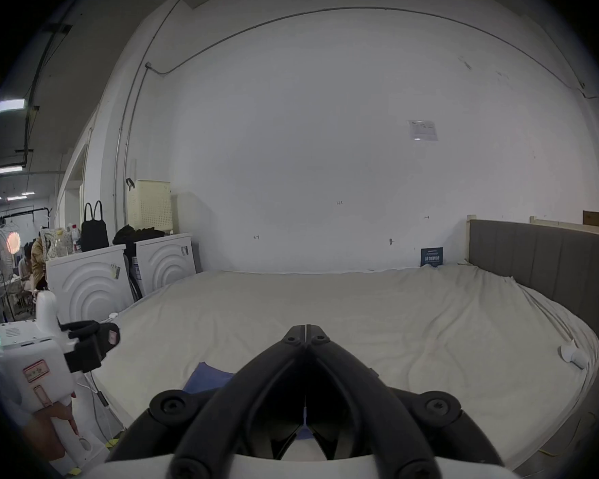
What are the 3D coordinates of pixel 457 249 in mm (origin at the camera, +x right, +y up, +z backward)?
(1154, -66, -1103)

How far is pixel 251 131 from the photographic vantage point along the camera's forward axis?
4.623ft

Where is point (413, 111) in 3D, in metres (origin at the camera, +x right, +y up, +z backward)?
(0.841, 0.972, -1.076)

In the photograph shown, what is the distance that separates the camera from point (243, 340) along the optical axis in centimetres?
54.6

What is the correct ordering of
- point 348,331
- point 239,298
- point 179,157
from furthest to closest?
point 179,157 → point 239,298 → point 348,331

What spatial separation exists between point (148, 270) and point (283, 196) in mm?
1118

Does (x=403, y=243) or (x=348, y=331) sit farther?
(x=403, y=243)

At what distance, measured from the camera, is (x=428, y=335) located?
1.441ft

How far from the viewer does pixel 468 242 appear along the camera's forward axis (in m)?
1.008

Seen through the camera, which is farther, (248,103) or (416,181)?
(248,103)

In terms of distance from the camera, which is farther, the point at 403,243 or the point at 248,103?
the point at 248,103

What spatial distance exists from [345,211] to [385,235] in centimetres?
32.9

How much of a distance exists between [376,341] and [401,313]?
19.5 centimetres

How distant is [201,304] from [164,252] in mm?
701

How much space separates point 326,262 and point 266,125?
1179 millimetres

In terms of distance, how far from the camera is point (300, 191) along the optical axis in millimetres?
1365

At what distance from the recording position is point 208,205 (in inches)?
62.64

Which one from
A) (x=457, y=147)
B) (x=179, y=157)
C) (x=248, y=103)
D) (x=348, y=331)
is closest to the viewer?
(x=348, y=331)

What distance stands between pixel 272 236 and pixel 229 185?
576mm

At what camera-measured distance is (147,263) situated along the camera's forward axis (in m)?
1.063

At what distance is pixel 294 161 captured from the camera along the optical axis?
1353 mm

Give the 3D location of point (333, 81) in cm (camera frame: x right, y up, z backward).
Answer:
(26.0, 126.5, -119.0)

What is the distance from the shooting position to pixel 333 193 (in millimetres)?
1307
